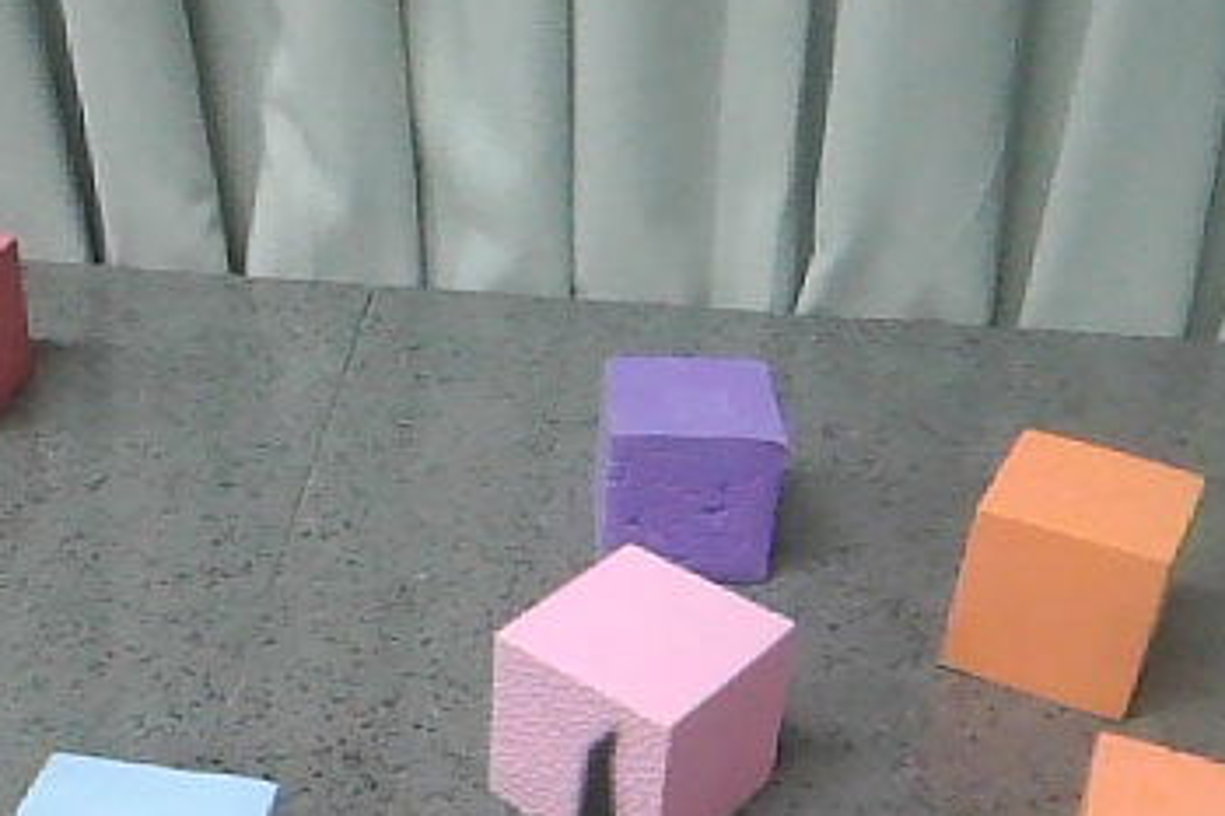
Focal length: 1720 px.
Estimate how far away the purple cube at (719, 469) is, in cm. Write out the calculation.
Real span ≈ 6.1 cm
Edge pixels: (603, 469), (785, 469)
Span in the image = 785 - 603 = 182 px
Depth = focal length · real span / span in the image = 1720 · 6.1 / 182 = 57.6 cm
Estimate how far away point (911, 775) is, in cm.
52.2
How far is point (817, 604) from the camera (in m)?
0.595
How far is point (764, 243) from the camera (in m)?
0.768
